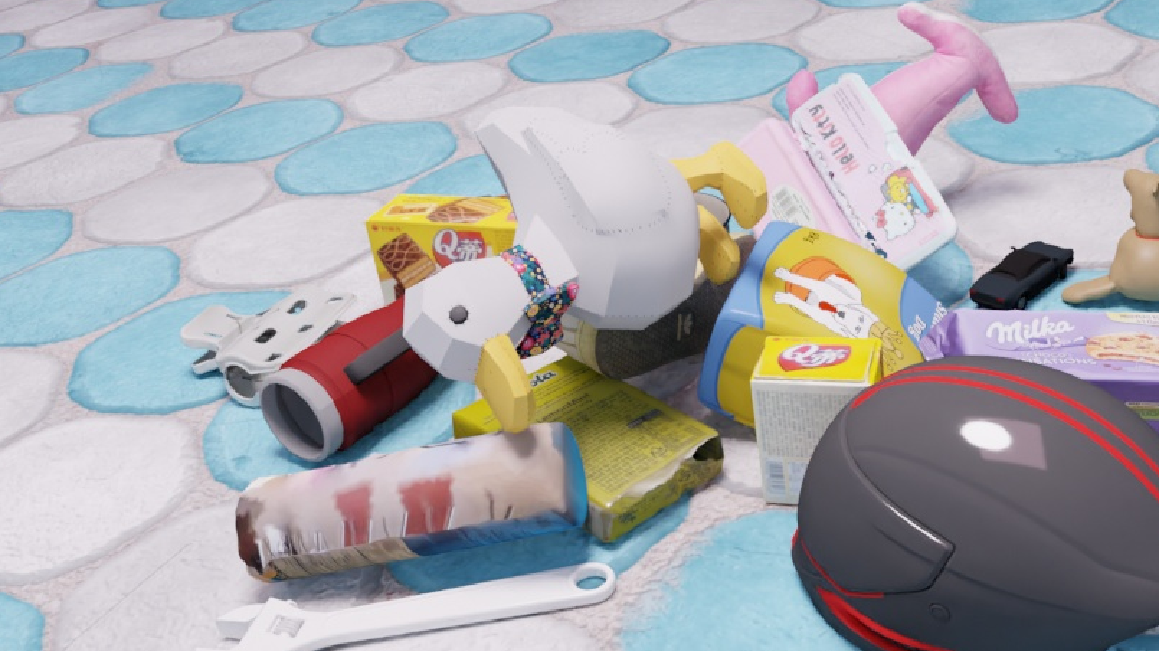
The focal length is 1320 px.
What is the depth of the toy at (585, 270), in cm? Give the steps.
Endpoints: (635, 139), (509, 431)
True size ~ 22.0 cm
Size in pixels = sqrt((635 - 509)**2 + (431 - 139)**2) = 318 px
Distance = focal length * true size / size in pixels = 1320 * 22.0 / 318 = 91.3 cm
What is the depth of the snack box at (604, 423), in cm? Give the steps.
Endpoints: (452, 414), (723, 464)
True size ~ 20.3 cm
Size in pixels = sqrt((723 - 452)**2 + (464 - 414)**2) = 276 px
Distance = focal length * true size / size in pixels = 1320 * 20.3 / 276 = 97.1 cm
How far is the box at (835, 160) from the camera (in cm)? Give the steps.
Endpoints: (805, 101), (910, 268)
True size ~ 17.0 cm
Size in pixels = sqrt((910 - 805)**2 + (268 - 101)**2) = 197 px
Distance = focal length * true size / size in pixels = 1320 * 17.0 / 197 = 113.9 cm
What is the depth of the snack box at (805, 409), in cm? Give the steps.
Endpoints: (792, 337), (792, 505)
True size ~ 11.6 cm
Size in pixels = 505 - 337 = 168 px
Distance = focal length * true size / size in pixels = 1320 * 11.6 / 168 = 91.1 cm
